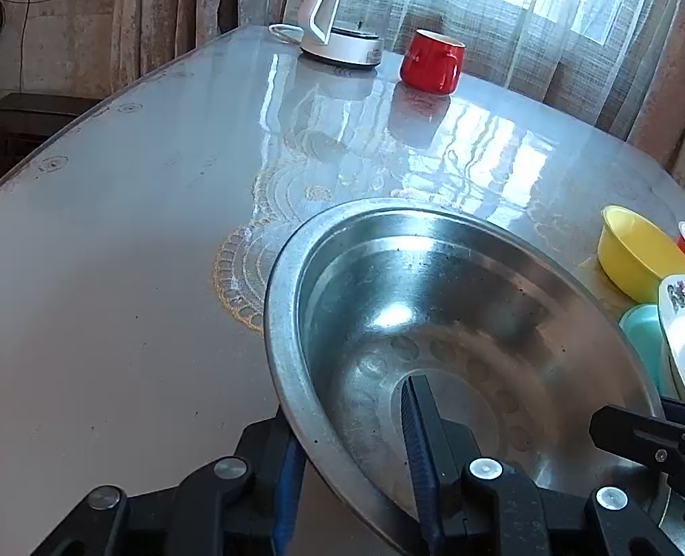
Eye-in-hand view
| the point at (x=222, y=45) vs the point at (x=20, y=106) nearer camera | point at (x=222, y=45) |
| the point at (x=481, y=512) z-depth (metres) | 0.07 |
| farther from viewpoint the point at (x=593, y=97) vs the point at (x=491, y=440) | point at (x=593, y=97) |
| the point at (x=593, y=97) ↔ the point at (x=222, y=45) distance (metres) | 0.99 |
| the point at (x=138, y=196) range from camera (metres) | 0.26 |
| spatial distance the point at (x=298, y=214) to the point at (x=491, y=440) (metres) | 0.19 |
